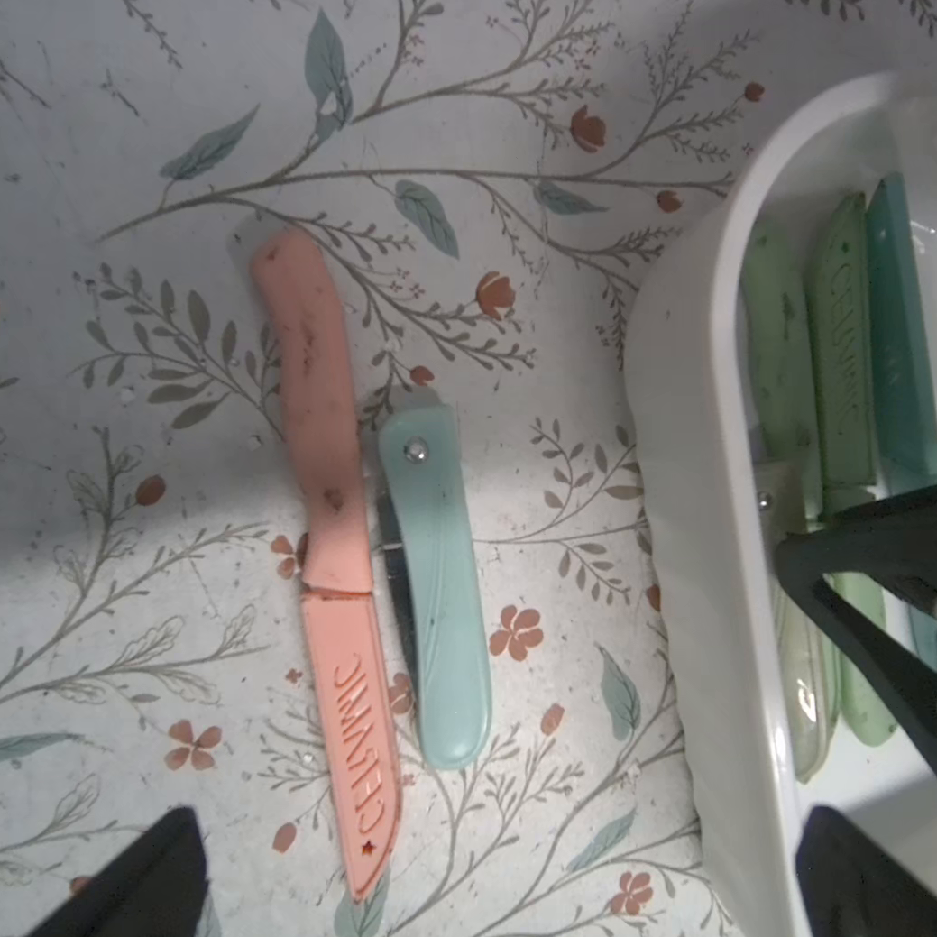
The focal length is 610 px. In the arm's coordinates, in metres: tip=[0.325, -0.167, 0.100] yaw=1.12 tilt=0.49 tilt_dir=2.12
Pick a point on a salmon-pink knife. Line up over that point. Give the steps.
Salmon-pink knife: pixel (330, 478)
Going straight down, the gripper lands at: (423, 673)
Error right in the picture: about -0.024 m
Error up in the picture: about 0.050 m
Picture right, in the arm's axes = (cos(yaw), sin(yaw)) = (cos(1.12), sin(1.12)) = (0.436, 0.900)
Picture up, in the arm's axes = (-sin(yaw), cos(yaw)) = (-0.900, 0.436)
Move = error right * picture right + error up * picture up = -0.024 * (0.436, 0.900) + 0.050 * (-0.900, 0.436) = (-0.055, 0.000) m
Goal = tip + move = (0.325, -0.167) + (-0.055, 0.000) = (0.270, -0.167) m
Distance to move = sqrt((-0.055)^2 + 0.000^2) = 0.055 m
Lined up already (within 0.02 m)? 0.055 >= 0.02, so no
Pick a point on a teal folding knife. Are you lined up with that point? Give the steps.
Teal folding knife: pixel (438, 589)
Going straight down, the gripper lands at: (423, 673)
Error right in the picture: about 0.004 m
Error up in the picture: about 0.021 m
Picture right, in the arm's axes = (cos(yaw), sin(yaw)) = (cos(1.12), sin(1.12)) = (0.436, 0.900)
Picture up, in the arm's axes = (-sin(yaw), cos(yaw)) = (-0.900, 0.436)
Move = error right * picture right + error up * picture up = 0.004 * (0.436, 0.900) + 0.021 * (-0.900, 0.436) = (-0.017, 0.013) m
Goal = tip + move = (0.325, -0.167) + (-0.017, 0.013) = (0.308, -0.154) m
Distance to move = sqrt((-0.017)^2 + 0.013^2) = 0.021 m
Lined up (within 0.02 m)? 0.021 >= 0.02, so no
